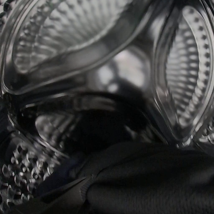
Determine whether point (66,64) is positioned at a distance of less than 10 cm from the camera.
no
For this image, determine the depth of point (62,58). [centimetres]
18.5 cm
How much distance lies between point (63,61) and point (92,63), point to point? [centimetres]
5.1 cm
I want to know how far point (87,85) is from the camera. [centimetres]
19.3 cm
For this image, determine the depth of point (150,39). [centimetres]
16.3 cm
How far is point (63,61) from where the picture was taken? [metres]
0.186 m
